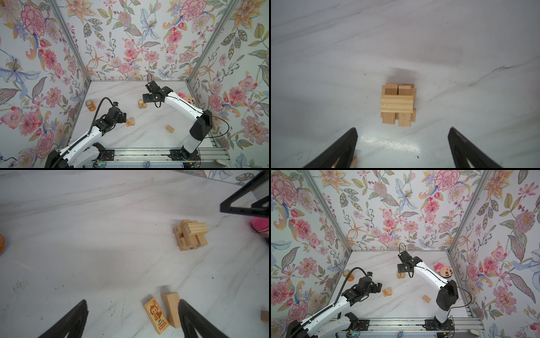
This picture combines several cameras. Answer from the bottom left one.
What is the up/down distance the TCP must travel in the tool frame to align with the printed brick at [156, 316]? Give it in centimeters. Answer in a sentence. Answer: Go 11.8cm down.
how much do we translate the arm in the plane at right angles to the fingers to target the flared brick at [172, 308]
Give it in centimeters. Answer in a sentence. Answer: Move 8.5cm right and 10.1cm down.
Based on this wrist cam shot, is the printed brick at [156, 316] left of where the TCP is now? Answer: No.
